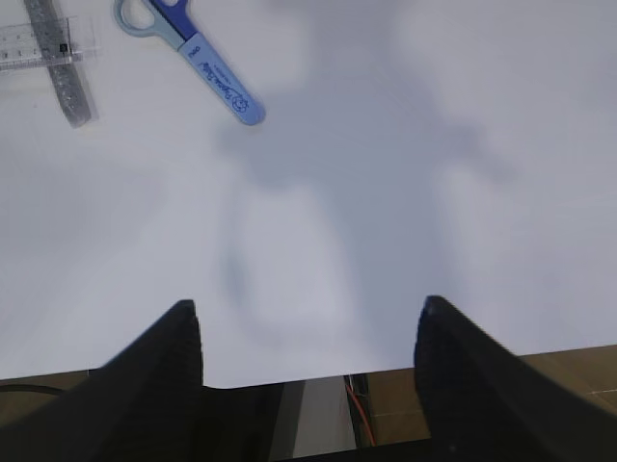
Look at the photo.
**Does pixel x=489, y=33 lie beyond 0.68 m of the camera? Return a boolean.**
false

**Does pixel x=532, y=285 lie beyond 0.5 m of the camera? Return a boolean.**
false

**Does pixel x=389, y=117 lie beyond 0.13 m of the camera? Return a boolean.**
true

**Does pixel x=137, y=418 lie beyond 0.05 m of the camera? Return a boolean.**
true

